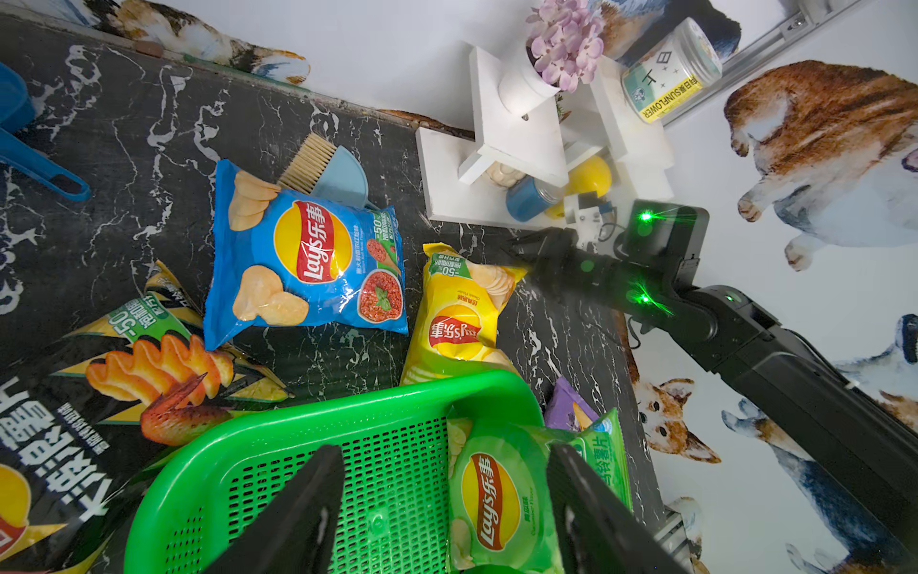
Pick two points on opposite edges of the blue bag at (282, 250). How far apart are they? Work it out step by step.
True span ≈ 19.3 cm
Opposite edges: (215, 255), (401, 243)
Span in pixels = √((401 − 215)² + (255 − 243)²) = 186 px
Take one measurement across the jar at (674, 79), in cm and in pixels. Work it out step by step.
True span ≈ 7.8 cm
Opposite edges: (652, 48), (689, 99)
Span in pixels = √((689 − 652)² + (99 − 48)²) = 63 px
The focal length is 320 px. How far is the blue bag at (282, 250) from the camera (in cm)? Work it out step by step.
Distance from the camera = focal length × true span / span in pixels = 320 × 19.3 / 186 = 33.2 cm
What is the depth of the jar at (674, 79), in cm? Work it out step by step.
Distance from the camera = focal length × true span / span in pixels = 320 × 7.8 / 63 = 39.6 cm
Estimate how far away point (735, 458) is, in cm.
57.1
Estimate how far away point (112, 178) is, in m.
0.32
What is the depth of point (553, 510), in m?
0.09
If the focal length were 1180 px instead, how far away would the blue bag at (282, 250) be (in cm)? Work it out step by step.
Distance from the camera = focal length × true span / span in pixels = 1180 × 19.3 / 186 = 122.4 cm
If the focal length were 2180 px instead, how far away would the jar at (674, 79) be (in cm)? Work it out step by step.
Distance from the camera = focal length × true span / span in pixels = 2180 × 7.8 / 63 = 269.9 cm
